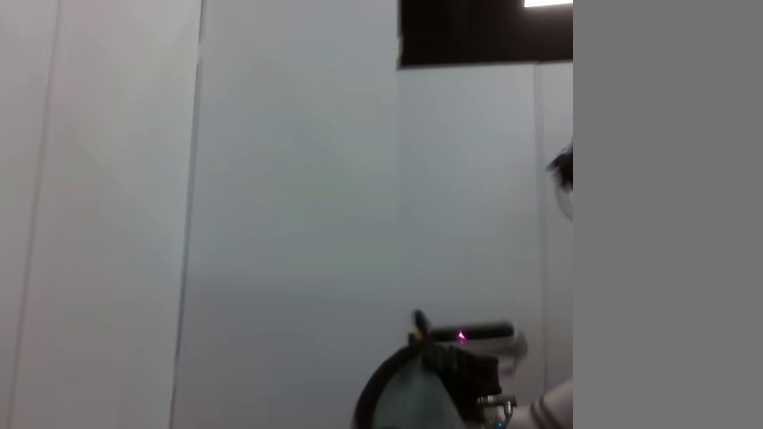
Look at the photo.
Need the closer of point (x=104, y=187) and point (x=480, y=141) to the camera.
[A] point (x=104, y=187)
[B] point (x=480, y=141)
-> A
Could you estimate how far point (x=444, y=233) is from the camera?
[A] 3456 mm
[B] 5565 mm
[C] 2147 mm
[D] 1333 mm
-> D
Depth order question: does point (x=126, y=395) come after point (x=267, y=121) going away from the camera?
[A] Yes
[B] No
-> B
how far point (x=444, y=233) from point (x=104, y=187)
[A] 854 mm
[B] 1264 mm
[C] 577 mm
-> A
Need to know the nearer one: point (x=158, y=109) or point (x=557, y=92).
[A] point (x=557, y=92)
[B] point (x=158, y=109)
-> B
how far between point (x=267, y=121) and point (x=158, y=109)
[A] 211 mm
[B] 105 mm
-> A
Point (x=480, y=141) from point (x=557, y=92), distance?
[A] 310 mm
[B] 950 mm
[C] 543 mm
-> A
